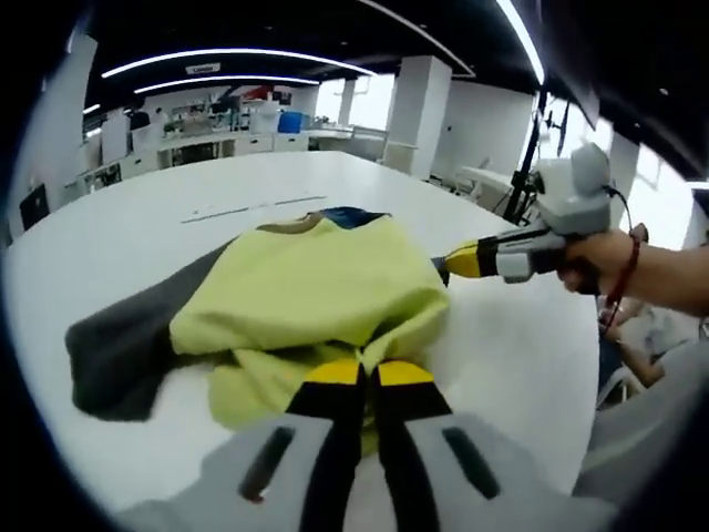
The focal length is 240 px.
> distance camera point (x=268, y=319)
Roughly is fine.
The camera is 5 inches from point (x=268, y=319).
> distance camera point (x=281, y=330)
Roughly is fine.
The camera is 5 inches from point (x=281, y=330).
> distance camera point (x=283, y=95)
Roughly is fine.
The camera is 155 inches from point (x=283, y=95).
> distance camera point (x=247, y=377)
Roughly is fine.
The camera is 5 inches from point (x=247, y=377).
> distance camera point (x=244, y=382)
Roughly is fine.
The camera is 5 inches from point (x=244, y=382).
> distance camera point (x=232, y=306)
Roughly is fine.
The camera is 6 inches from point (x=232, y=306).
